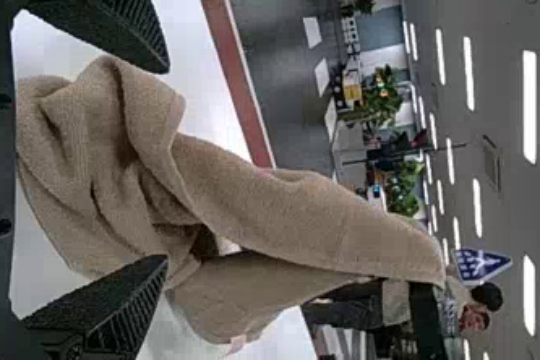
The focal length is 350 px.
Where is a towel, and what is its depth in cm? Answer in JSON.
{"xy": [83, 153], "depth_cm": 27.8}
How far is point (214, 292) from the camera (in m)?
0.358
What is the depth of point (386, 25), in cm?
926.0
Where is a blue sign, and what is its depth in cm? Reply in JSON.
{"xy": [480, 265], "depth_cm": 327.8}
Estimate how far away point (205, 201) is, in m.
0.278
